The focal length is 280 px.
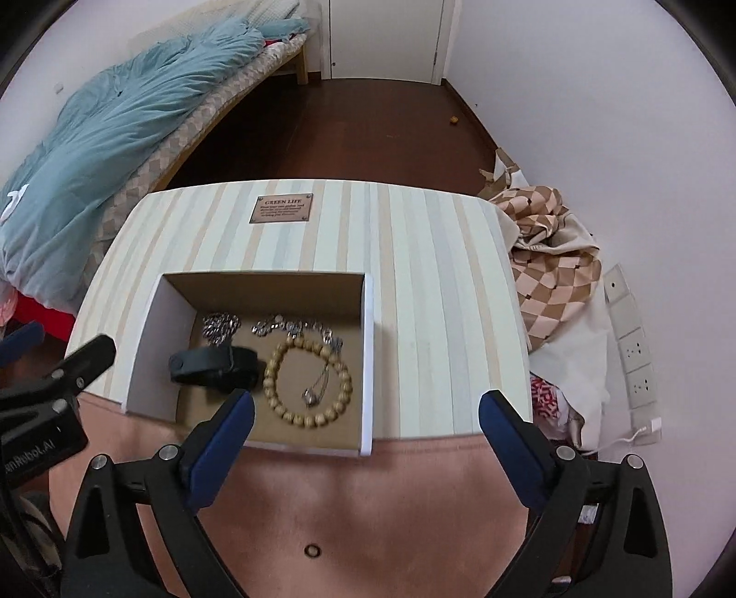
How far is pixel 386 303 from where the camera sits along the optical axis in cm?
26.6

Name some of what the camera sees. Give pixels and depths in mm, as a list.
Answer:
- open cardboard box (368, 350): 170 mm

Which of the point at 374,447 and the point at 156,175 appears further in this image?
the point at 156,175

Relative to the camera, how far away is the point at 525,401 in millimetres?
226

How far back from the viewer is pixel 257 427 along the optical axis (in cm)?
20.9

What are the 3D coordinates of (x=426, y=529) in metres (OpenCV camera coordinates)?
(0.049, 0.174, 0.176)

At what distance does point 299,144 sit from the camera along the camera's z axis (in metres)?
1.139

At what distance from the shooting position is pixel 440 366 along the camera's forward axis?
240 millimetres

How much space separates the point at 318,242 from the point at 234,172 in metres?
1.059

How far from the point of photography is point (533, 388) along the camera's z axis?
1.733 feet

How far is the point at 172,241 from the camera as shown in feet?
0.973

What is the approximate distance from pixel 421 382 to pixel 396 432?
0.158ft

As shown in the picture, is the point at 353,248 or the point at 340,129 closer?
the point at 353,248

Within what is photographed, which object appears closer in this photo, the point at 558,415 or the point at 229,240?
the point at 229,240

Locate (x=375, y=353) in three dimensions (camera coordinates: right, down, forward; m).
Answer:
(0.008, 0.036, 0.243)

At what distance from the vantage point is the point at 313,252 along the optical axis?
0.290 metres

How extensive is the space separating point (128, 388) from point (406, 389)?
0.224 meters

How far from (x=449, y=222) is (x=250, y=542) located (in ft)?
1.274
